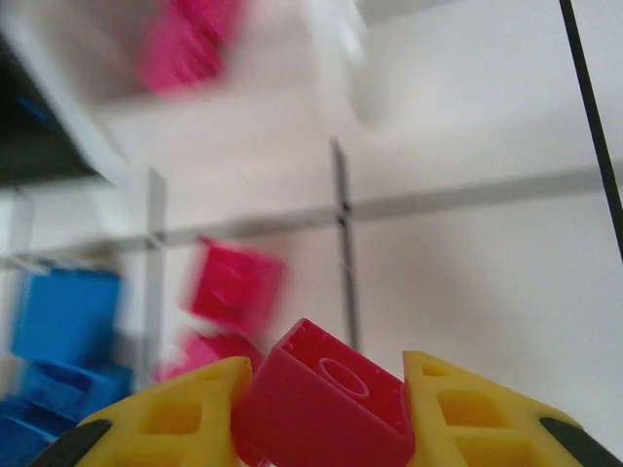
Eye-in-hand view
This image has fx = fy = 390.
If tape were laid horizontally from the left edge of the picture, which would it reach only using more tape, the pink lego seen at (237, 289) or the blue lego seen at (65, 310)?
(A) the pink lego
(B) the blue lego
Answer:
(A) the pink lego
If the image were spun half a turn in its own plane, would the blue lego seen at (65, 310) lie to the right or left of the pink lego seen at (237, 289)?
(A) right
(B) left
Answer:
(A) right
